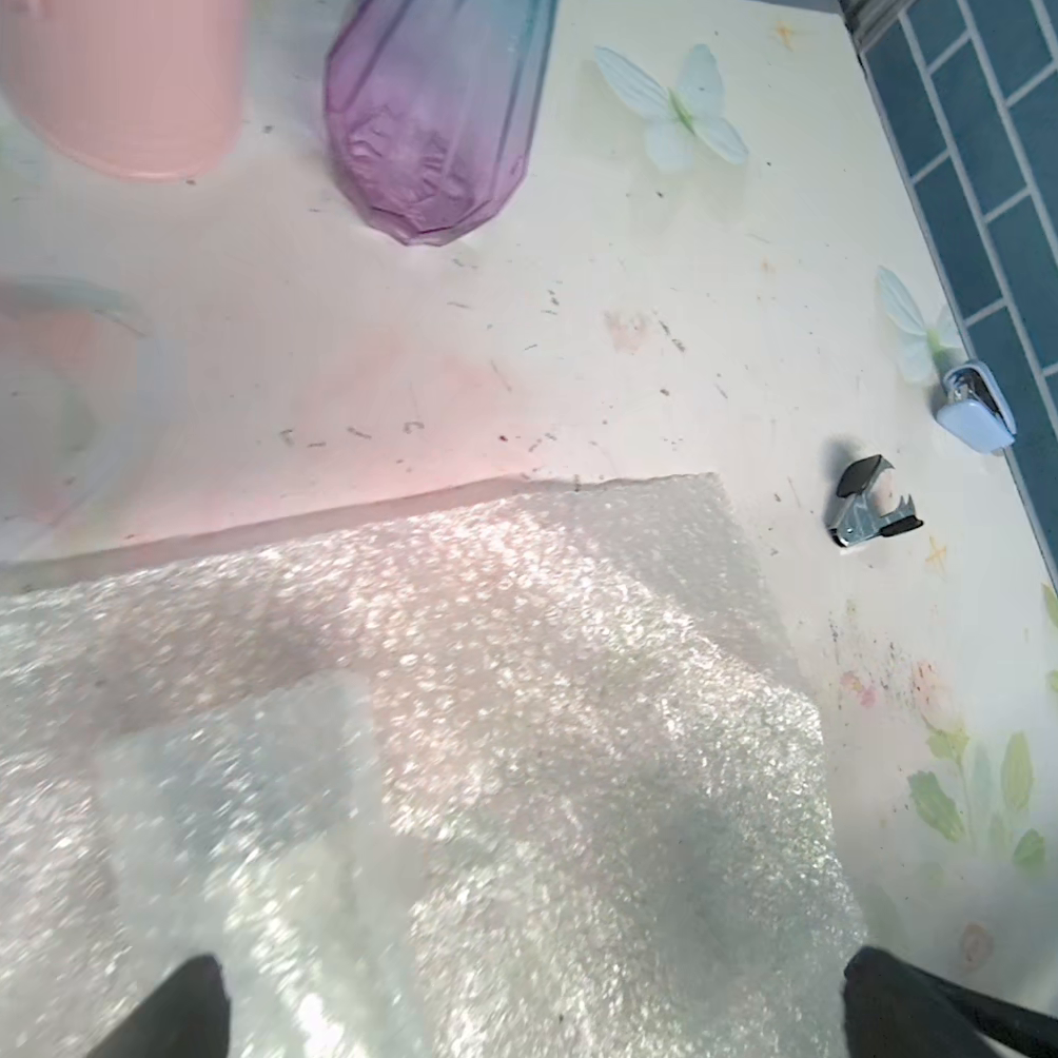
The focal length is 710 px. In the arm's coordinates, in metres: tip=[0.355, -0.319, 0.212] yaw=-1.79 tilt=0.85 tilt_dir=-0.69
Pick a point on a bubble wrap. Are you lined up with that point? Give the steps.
Bubble wrap: pixel (583, 922)
Where the gripper would land, going straight down: (298, 836)
Error right in the image: about 0.121 m
Error up in the image: about -0.039 m
Image right, in the arm's axes = (cos(yaw), sin(yaw)) = (cos(-1.79), sin(-1.79)) = (-0.217, -0.976)
Image up, in the arm's axes = (-sin(yaw), cos(yaw)) = (0.976, -0.217)
Move = error right * image right + error up * image up = 0.121 * (-0.217, -0.976) + (-0.039) * (0.976, -0.217) = (-0.064, -0.110) m
New position = tip + move = (0.355, -0.319) + (-0.064, -0.110) = (0.291, -0.429) m
Distance to move = sqrt((-0.064)^2 + (-0.110)^2) = 0.127 m
Lined up (within 0.02 m)? 0.127 >= 0.02, so no
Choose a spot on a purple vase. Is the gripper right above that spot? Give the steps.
Purple vase: pixel (435, 61)
Where the gripper would land, going straight down: (298, 836)
Error right in the image: about 0.017 m
Error up in the image: about 0.264 m
Image right, in the arm's axes = (cos(yaw), sin(yaw)) = (cos(-1.79), sin(-1.79)) = (-0.217, -0.976)
Image up, in the arm's axes = (-sin(yaw), cos(yaw)) = (0.976, -0.217)
Move = error right * image right + error up * image up = 0.017 * (-0.217, -0.976) + 0.264 * (0.976, -0.217) = (0.254, -0.074) m
New position = tip + move = (0.355, -0.319) + (0.254, -0.074) = (0.609, -0.393) m
Distance to move = sqrt(0.254^2 + (-0.074)^2) = 0.265 m
Lined up (within 0.02 m)? 0.265 >= 0.02, so no
